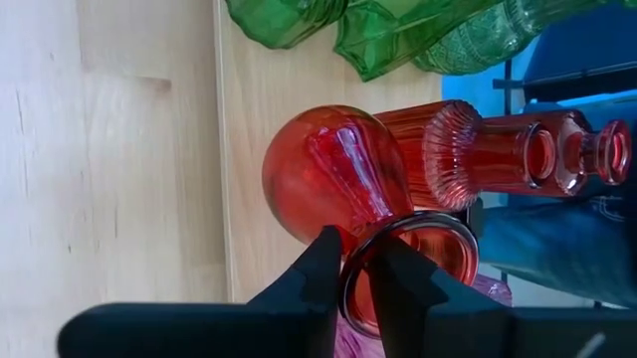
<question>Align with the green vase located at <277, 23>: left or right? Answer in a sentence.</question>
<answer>I'm going with left.</answer>
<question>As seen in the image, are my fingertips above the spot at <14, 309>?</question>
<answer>Yes.</answer>
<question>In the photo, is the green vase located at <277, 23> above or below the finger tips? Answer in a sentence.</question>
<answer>The green vase located at <277, 23> appears above the finger tips in the photo.</answer>
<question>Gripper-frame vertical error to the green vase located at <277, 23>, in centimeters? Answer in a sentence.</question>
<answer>Go 7.7 centimeters up.</answer>
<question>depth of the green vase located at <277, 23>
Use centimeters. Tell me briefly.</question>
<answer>Roughly 17.6 centimeters from the viewpoint.</answer>
